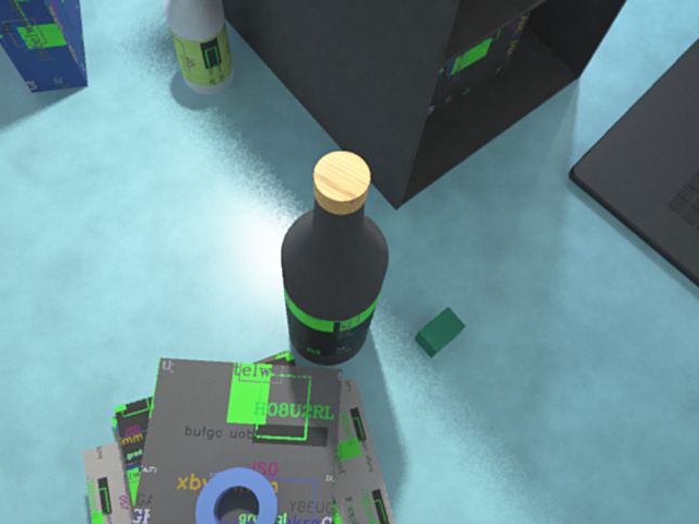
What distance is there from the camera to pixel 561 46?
0.751 meters

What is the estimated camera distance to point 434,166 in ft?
2.308

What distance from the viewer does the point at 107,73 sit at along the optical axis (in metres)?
0.729

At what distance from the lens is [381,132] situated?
60.6cm

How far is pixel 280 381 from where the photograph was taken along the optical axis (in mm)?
533

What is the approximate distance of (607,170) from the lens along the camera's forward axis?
0.708 m

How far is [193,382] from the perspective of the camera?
0.529m

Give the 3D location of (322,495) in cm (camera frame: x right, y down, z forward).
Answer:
(-2.0, 17.5, 50.4)

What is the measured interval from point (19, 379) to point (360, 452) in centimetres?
31.0

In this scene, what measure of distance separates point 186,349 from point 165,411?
0.366 feet

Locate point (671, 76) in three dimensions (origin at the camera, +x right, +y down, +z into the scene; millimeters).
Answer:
(375, -216, 758)

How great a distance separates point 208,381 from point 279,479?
9.4cm

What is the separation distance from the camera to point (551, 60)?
763 mm

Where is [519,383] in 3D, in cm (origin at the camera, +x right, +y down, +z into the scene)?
(16.2, 11.7, 63.1)

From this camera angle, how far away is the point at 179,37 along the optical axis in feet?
2.127

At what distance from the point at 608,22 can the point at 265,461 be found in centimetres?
54.3
